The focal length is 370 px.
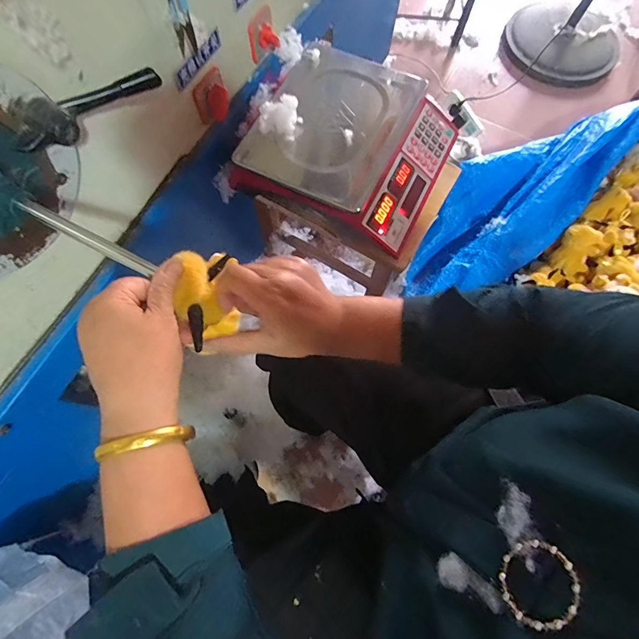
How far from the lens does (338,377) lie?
0.468 m

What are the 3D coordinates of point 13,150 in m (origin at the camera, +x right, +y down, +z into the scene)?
(-0.281, -0.155, 0.342)

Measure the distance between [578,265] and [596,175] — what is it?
283 millimetres

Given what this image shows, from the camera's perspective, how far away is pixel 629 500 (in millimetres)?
167

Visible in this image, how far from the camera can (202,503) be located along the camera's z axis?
0.844 feet

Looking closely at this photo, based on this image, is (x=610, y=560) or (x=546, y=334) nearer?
(x=610, y=560)

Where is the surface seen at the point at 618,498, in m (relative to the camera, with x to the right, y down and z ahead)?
(0.137, 0.082, 0.170)

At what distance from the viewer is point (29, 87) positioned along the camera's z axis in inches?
13.06

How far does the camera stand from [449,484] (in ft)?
0.880

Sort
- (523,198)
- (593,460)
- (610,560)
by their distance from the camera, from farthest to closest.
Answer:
1. (523,198)
2. (593,460)
3. (610,560)

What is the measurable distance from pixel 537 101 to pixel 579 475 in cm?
160.9

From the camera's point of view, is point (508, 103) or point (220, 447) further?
point (508, 103)

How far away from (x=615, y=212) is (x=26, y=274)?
138.8 cm

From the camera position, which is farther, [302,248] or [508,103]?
[508,103]

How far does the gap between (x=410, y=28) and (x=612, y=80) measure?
2.545 feet

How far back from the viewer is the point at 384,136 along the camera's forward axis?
66.5 cm

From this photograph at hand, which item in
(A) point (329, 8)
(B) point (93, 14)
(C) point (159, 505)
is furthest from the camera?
(A) point (329, 8)

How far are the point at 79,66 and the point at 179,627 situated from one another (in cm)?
48.3

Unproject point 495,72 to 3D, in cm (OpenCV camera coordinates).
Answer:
(64.6, -90.8, 136.9)

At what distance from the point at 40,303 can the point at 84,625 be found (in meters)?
0.376

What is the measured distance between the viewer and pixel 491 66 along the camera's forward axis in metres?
1.374

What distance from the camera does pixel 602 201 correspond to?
1.091 metres

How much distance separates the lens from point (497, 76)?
137.1 cm
